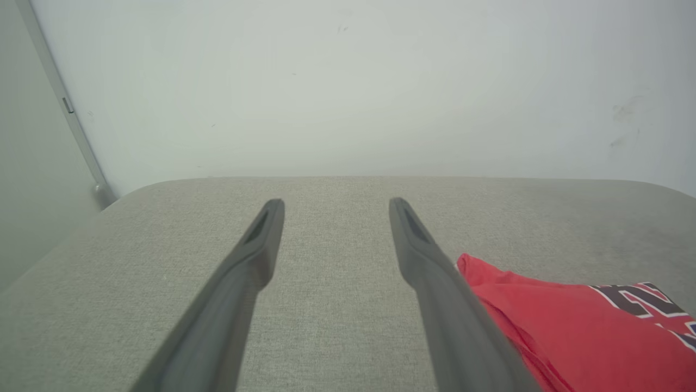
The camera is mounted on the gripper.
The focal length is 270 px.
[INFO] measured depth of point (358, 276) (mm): 282
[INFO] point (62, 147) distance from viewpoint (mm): 623
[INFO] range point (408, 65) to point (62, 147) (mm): 854
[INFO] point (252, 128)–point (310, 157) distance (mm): 160
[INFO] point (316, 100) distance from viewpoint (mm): 636
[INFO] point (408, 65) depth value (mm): 598
